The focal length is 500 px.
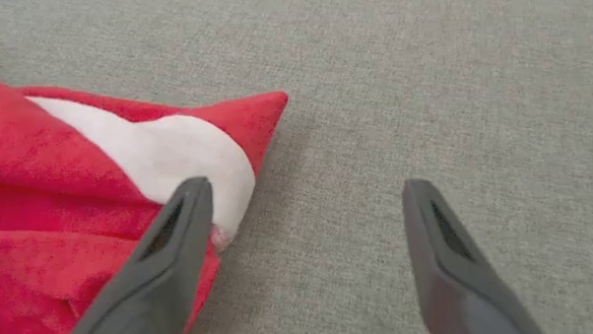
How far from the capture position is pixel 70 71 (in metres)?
0.249

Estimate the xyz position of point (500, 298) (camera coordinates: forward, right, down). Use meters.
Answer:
(0.079, 0.032, 0.020)

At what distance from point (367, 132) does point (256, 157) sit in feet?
0.190

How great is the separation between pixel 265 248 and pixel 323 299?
2.8 centimetres

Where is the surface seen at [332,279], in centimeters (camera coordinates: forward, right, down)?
(17.9, 1.3, 3.9)

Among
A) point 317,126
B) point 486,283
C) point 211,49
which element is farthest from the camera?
point 211,49

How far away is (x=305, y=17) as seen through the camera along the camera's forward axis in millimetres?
278

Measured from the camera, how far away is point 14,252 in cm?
15.0

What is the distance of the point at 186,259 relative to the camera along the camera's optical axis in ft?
0.292

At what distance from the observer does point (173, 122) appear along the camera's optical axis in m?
0.174

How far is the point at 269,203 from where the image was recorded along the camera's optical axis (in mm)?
199

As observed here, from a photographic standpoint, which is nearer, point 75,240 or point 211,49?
point 75,240

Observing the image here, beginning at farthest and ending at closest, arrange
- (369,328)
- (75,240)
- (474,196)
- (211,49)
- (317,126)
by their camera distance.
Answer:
1. (211,49)
2. (317,126)
3. (474,196)
4. (369,328)
5. (75,240)

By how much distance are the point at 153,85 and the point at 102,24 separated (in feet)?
0.214

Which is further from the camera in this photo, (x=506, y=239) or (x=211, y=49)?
(x=211, y=49)

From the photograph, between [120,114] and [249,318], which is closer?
[249,318]

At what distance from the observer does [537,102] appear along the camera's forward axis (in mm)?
232

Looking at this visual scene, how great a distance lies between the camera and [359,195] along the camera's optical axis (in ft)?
0.657

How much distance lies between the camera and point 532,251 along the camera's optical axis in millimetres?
184

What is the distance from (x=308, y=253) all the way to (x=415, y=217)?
0.092 meters

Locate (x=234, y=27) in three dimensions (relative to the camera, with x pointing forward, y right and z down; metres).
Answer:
(0.271, -0.034, -0.076)

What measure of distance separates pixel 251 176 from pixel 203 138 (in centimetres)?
2.2
